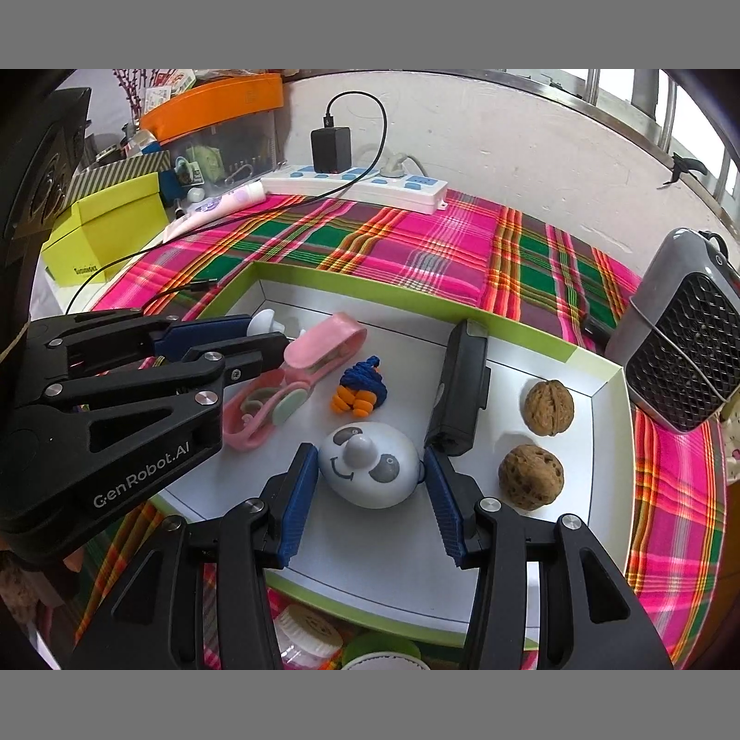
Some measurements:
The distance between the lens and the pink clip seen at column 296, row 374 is 13.9 centimetres.
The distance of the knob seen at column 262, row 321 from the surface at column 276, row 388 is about 3.4 centimetres.
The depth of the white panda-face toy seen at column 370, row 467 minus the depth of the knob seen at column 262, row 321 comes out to -2.6 centimetres.
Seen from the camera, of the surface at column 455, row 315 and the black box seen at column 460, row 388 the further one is the surface at column 455, row 315.
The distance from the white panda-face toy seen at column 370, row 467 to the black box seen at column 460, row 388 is 5.1 centimetres.
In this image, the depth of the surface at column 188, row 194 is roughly 34.3 centimetres.
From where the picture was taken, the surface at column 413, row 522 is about 11.3 centimetres away.
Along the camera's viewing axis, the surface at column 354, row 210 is 27.6 centimetres out.
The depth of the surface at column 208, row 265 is 22.6 centimetres.
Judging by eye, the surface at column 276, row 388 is 13.5 centimetres from the camera.
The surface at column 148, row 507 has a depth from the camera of 10.9 centimetres.
